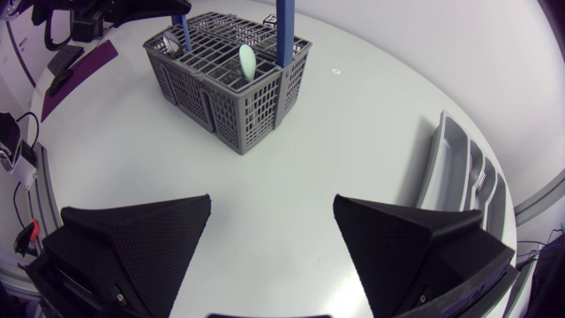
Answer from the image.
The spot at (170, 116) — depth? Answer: 31.1 centimetres
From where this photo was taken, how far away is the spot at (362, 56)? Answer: 47.1 centimetres
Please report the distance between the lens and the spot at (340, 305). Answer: 18.0 centimetres
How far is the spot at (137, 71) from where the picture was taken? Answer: 37.8 centimetres
